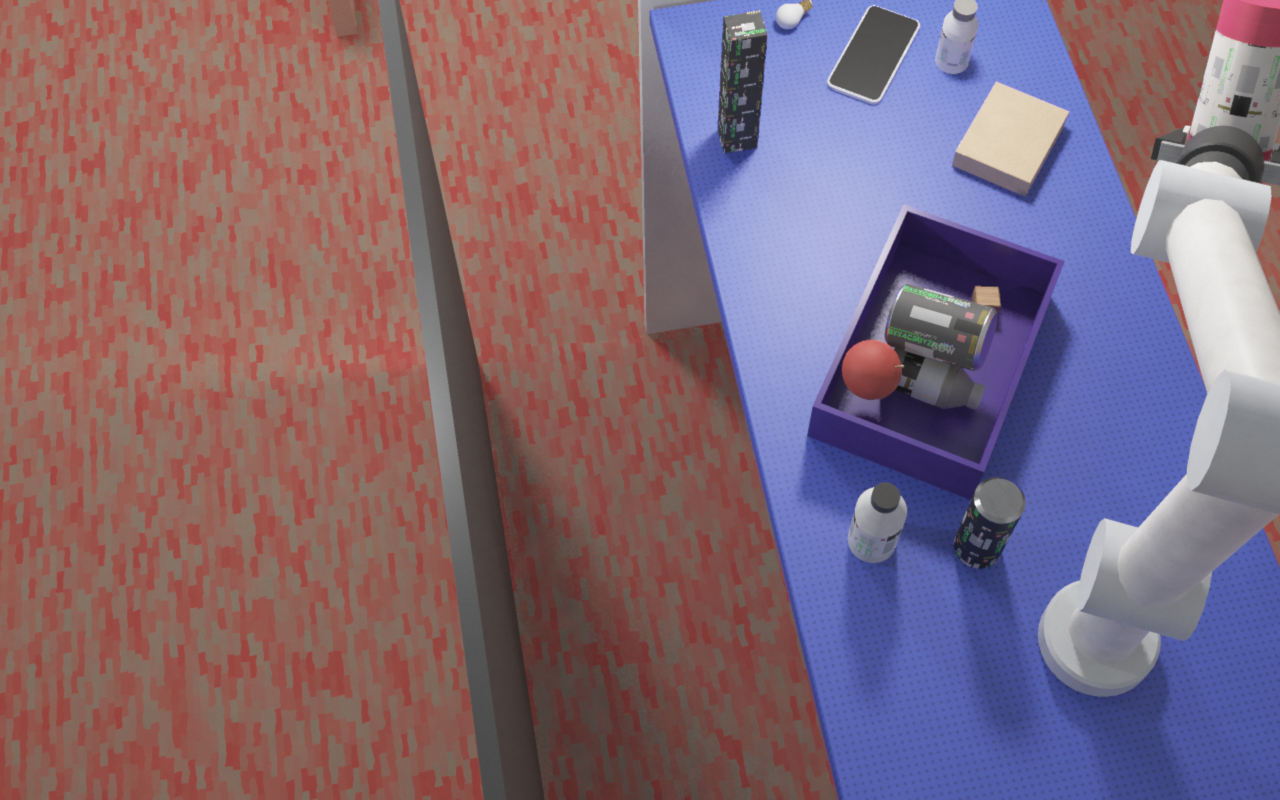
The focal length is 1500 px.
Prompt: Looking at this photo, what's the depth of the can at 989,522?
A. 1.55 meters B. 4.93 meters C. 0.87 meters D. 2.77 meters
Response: A

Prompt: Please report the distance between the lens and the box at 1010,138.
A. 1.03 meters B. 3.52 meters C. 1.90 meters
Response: C

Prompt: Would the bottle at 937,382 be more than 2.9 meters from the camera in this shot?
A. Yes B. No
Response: B

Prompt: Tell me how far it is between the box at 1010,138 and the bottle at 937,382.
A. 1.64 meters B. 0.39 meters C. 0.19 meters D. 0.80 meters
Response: B

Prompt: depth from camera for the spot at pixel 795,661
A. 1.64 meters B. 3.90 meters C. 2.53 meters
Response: C

